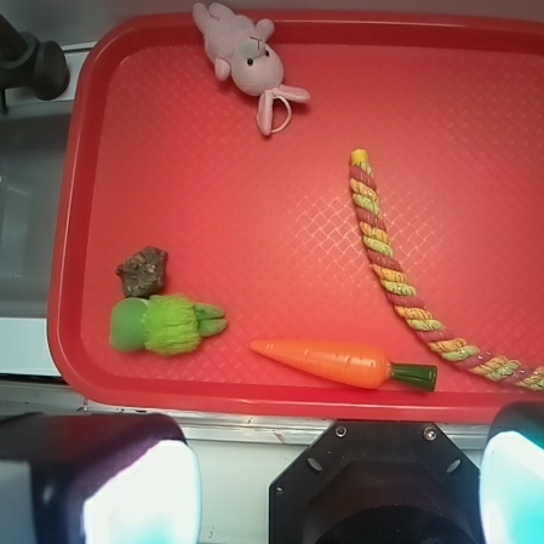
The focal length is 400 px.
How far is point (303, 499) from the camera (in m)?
0.263
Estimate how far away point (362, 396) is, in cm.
27.5
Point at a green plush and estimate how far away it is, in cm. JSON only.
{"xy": [162, 325], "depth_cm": 26.3}
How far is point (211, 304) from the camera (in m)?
0.294
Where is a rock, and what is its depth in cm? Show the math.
Position in the image: (141, 270)
Endpoints: (116, 270), (165, 273)
Span in pixels = sqrt((165 - 116)^2 + (273 - 270)^2) = 49 px
True span ≈ 3.3 cm
Depth = focal length * true span / span in pixels = 400 * 3.3 / 49 = 26.9 cm
